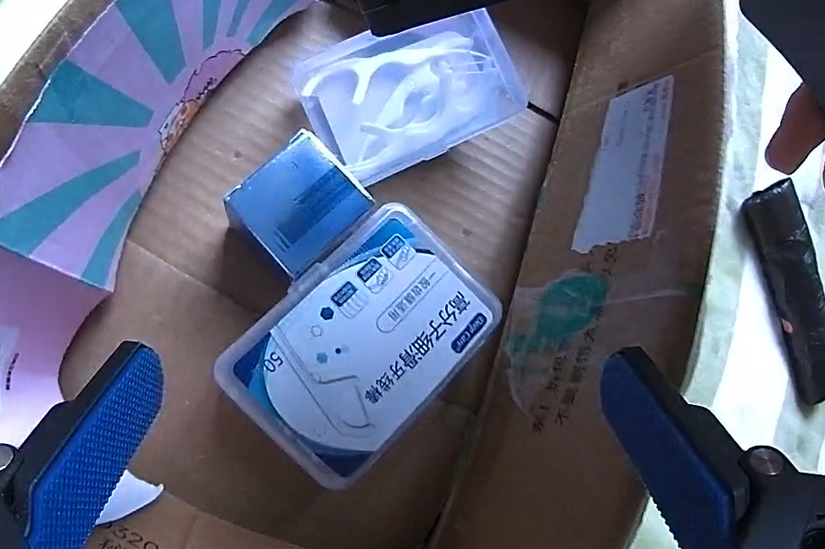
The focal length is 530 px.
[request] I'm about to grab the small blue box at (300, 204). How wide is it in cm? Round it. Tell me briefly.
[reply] About 4 cm across.
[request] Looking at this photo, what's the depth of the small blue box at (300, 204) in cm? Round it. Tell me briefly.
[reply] Close to 17 cm.
